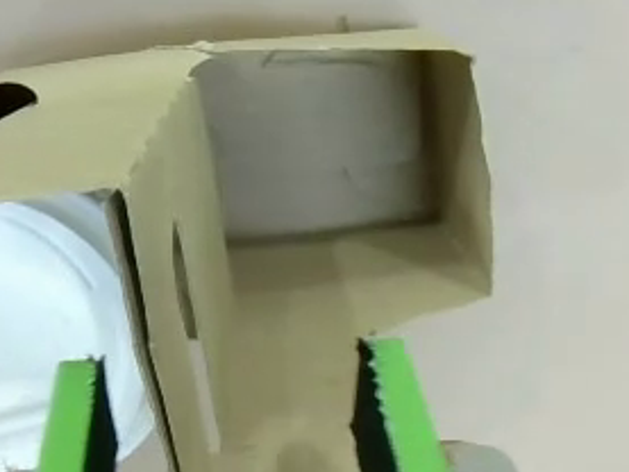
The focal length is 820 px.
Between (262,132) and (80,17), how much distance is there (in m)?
0.090

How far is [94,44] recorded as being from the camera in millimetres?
327

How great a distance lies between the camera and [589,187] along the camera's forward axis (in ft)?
1.191

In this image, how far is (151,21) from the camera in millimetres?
327

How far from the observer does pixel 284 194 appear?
1.152 ft

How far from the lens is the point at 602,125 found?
0.355 metres

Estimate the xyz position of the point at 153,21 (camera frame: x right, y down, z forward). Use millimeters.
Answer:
(-65, -89, 327)

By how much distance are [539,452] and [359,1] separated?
0.236 m

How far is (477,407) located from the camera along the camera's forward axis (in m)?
0.389

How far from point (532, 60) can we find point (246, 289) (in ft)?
0.515

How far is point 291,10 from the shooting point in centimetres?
33.1

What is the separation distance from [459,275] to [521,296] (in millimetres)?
71

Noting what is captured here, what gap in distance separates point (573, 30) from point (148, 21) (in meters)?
0.183

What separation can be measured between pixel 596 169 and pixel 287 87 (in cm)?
14.5

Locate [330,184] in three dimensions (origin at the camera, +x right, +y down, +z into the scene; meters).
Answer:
(0.007, -0.022, 0.352)

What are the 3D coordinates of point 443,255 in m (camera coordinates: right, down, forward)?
(0.053, 0.008, 0.333)

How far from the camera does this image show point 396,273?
0.325m

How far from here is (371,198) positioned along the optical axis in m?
0.355
